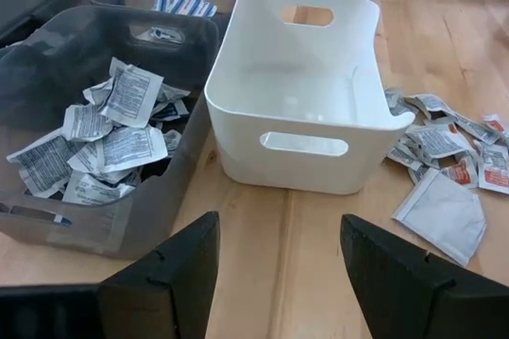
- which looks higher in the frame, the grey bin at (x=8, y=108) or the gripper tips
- The grey bin at (x=8, y=108)
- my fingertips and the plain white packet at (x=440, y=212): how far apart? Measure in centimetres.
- 20.6 centimeters
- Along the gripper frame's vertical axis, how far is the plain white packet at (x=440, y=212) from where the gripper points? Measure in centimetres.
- Down by 6.3 centimeters
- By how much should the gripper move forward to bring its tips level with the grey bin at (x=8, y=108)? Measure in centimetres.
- 13.5 centimeters
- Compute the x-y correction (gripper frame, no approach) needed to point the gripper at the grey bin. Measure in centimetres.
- Left by 19.7 centimeters, then up by 2.4 centimeters
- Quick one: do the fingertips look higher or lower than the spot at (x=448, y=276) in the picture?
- Higher
